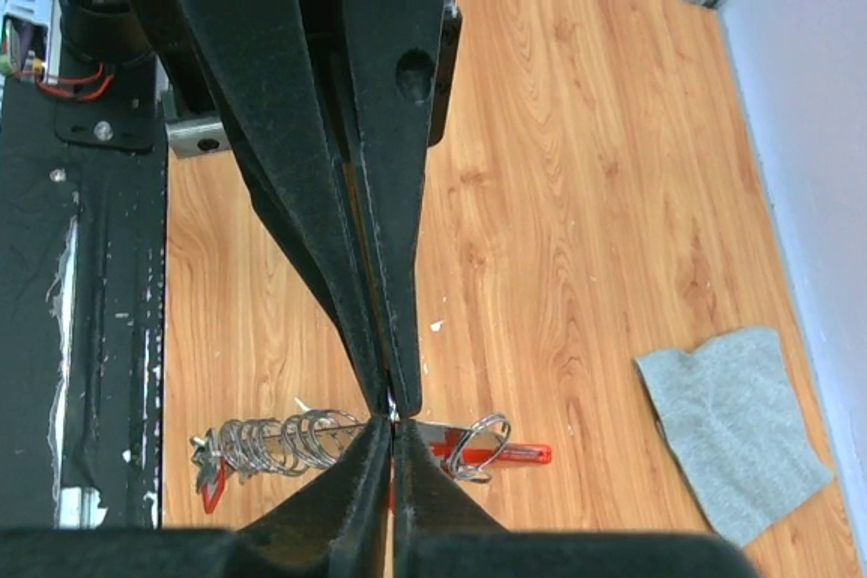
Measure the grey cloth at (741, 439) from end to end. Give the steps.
True size ≈ 19.2 cm
Endpoints: (705, 345), (773, 521)
Size in the image = √((773 - 705)² + (521 - 345)²) = 189 px
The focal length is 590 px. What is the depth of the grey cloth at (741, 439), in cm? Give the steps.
Depth = focal length · true size / size in the image = 590 · 19.2 / 189 = 59.9 cm
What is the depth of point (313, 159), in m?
0.116
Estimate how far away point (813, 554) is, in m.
0.615
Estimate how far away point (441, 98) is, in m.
0.151
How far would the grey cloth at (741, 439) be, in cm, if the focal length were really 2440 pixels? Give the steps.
Depth = focal length · true size / size in the image = 2440 · 19.2 / 189 = 247.9 cm
